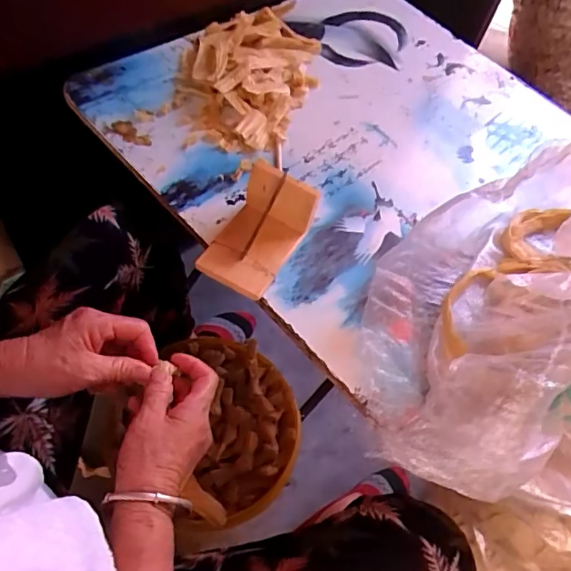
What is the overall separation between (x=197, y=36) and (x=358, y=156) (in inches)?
11.45

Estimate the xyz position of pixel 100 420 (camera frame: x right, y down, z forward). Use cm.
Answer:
(-23.8, 17.3, 64.5)

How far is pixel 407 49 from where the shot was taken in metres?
0.76

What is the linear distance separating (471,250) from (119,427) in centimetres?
49.0

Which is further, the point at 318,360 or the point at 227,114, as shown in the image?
the point at 227,114

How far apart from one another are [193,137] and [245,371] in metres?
0.32

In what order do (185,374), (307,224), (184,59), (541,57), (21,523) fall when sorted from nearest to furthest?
(21,523), (185,374), (307,224), (184,59), (541,57)

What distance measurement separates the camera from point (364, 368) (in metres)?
0.47

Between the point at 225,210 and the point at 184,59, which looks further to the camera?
the point at 184,59

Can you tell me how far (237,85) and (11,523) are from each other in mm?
517

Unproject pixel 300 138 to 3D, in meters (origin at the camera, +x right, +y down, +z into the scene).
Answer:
(0.019, -0.185, 0.633)

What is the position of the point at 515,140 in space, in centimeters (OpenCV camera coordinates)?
(31.5, -19.9, 69.1)

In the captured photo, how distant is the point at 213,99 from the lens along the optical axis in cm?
62.3

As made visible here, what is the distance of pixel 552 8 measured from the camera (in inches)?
50.97

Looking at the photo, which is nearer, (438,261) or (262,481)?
(438,261)

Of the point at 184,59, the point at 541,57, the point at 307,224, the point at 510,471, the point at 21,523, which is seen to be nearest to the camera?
the point at 21,523

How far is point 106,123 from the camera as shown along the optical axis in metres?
0.59

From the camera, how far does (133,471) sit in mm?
376

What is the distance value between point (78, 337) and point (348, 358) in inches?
9.31

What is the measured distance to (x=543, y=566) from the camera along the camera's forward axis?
51.1 centimetres

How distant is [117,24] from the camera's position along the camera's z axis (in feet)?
2.40

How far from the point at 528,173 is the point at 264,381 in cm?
42.3

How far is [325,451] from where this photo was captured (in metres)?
0.90
